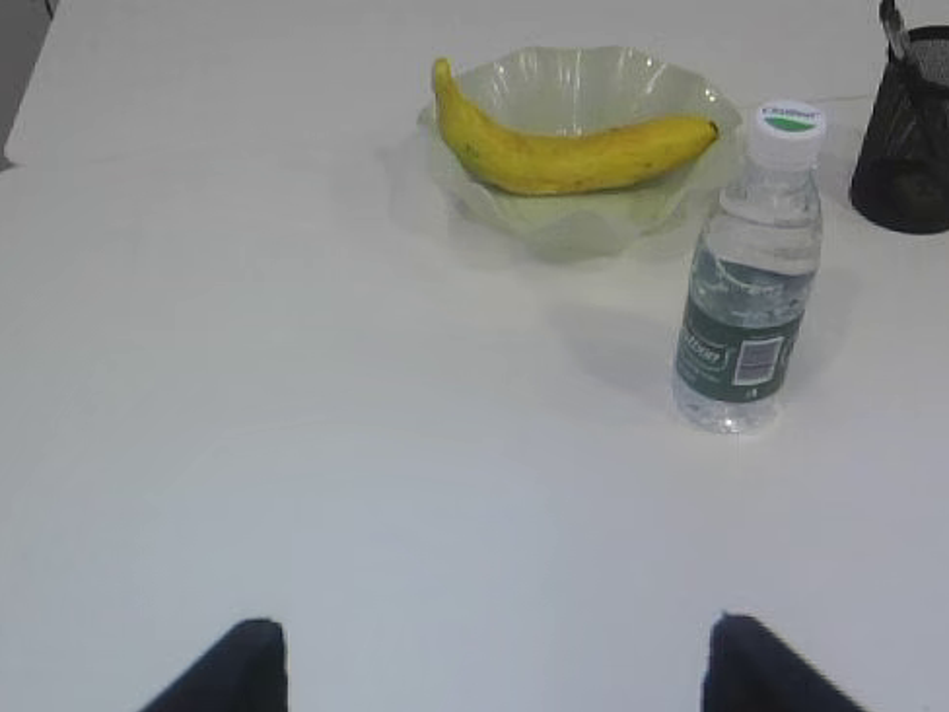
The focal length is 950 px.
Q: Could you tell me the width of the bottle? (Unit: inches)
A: 2.3
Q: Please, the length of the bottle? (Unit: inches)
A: 7.0
